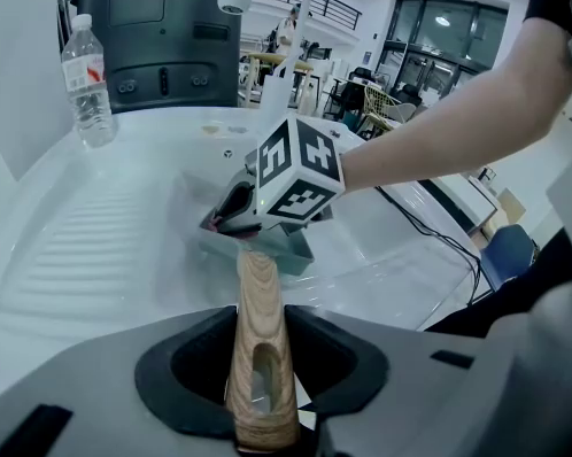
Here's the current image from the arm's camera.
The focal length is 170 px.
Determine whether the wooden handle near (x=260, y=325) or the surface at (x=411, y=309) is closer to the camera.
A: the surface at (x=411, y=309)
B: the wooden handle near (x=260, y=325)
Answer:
B
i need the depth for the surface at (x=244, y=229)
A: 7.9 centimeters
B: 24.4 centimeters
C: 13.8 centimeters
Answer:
B
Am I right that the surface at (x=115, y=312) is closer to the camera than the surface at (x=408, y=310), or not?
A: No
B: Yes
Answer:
B
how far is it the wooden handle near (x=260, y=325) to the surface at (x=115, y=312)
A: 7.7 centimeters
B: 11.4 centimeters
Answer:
B
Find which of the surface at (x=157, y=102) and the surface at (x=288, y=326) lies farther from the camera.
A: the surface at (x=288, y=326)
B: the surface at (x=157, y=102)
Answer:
B
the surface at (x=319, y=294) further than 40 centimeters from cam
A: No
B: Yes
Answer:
A
